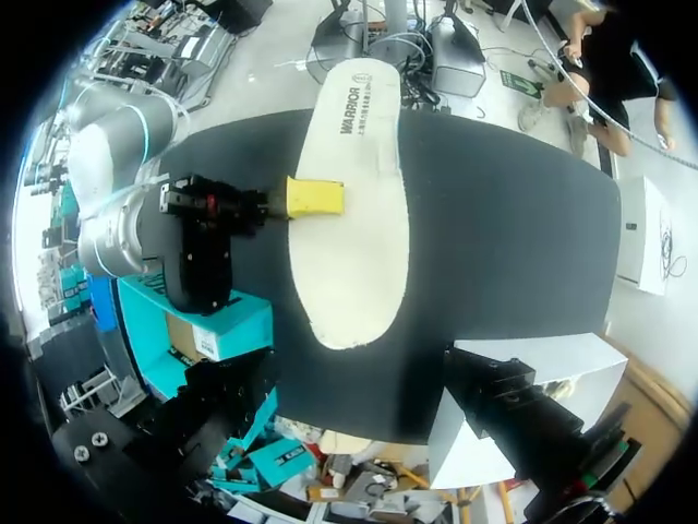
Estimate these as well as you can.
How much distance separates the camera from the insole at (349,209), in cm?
15.2
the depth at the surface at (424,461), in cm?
132.7
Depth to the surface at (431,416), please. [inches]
15.9
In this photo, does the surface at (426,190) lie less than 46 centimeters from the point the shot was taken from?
yes
